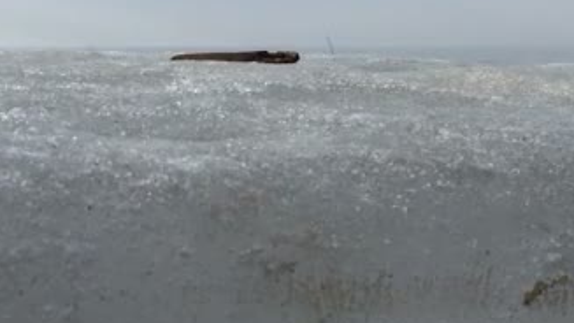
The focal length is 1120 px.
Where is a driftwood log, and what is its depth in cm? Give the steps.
Location: (241, 57)
Edge pixels: (171, 58), (299, 57)
Size in pixels = √((299 − 171)² + (58 − 57)²) = 128 px
Real size ≈ 55.0 cm
Distance from the camera = focal length × real size / size in pixels = 1120 × 55.0 / 128 = 481.2 cm
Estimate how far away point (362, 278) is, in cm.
270.0
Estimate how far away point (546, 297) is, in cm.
272.4
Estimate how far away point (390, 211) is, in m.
2.807
